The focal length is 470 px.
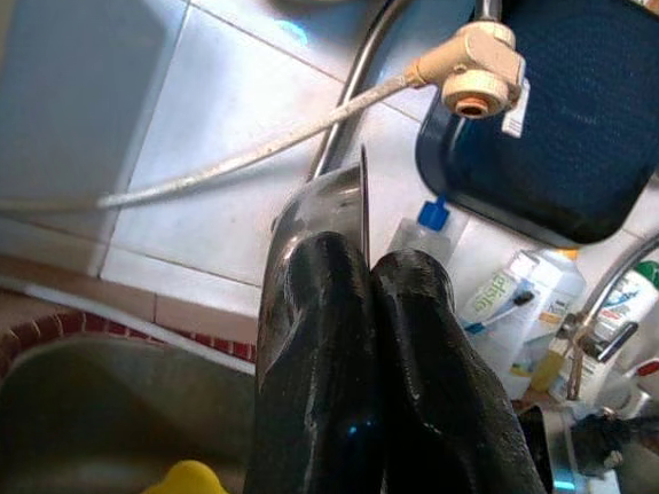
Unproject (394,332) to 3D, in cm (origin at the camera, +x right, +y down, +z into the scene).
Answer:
(1.0, 1.3, 6.7)

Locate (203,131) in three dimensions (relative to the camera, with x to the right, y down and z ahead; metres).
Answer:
(-0.122, -0.111, 0.443)

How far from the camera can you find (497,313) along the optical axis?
566 mm

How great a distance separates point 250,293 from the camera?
517 millimetres

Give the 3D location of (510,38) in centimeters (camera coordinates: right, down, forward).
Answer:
(11.2, -12.9, 28.3)

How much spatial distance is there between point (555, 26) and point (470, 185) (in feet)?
0.567

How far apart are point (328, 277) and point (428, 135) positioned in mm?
461

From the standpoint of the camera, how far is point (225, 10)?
1.365ft

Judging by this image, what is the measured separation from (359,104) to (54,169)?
27.7cm

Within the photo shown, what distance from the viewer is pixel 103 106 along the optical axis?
1.341 ft

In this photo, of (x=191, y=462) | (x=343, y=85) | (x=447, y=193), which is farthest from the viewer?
(x=447, y=193)

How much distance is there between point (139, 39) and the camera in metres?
0.402

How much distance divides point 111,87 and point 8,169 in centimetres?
11.3

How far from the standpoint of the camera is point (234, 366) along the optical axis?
42.9cm

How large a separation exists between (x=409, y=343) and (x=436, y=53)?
26.7 cm

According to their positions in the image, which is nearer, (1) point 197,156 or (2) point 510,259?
(1) point 197,156

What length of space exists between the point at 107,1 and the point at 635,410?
84.4 centimetres

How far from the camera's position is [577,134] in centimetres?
48.9

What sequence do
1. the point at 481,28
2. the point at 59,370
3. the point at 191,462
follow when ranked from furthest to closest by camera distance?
the point at 191,462, the point at 59,370, the point at 481,28

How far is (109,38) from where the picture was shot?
0.394 m

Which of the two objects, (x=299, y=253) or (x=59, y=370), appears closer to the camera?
(x=299, y=253)

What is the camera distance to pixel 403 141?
0.519 metres
